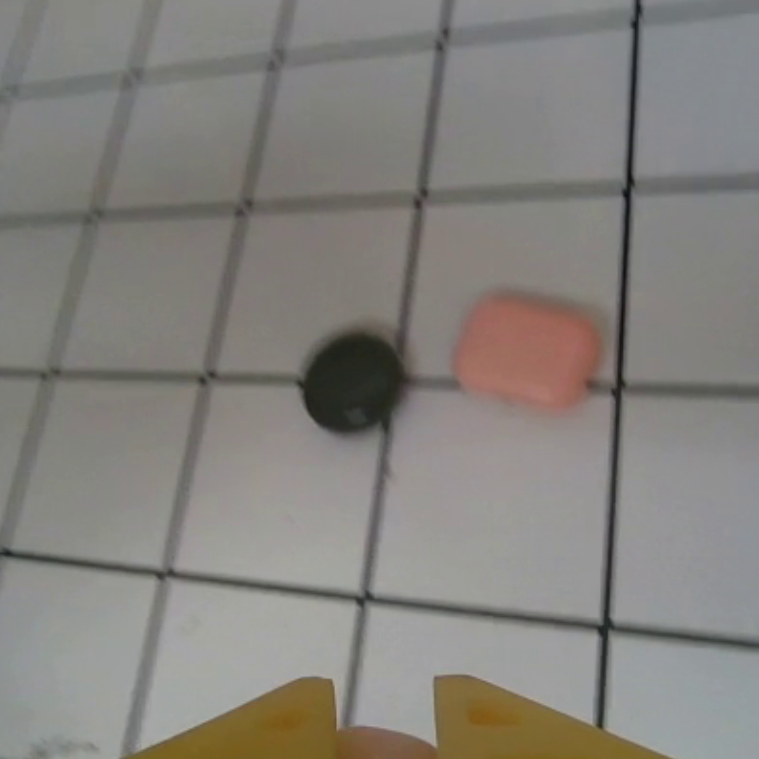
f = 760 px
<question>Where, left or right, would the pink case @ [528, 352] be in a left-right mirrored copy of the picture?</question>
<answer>left</answer>
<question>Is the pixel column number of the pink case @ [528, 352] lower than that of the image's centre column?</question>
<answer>no</answer>
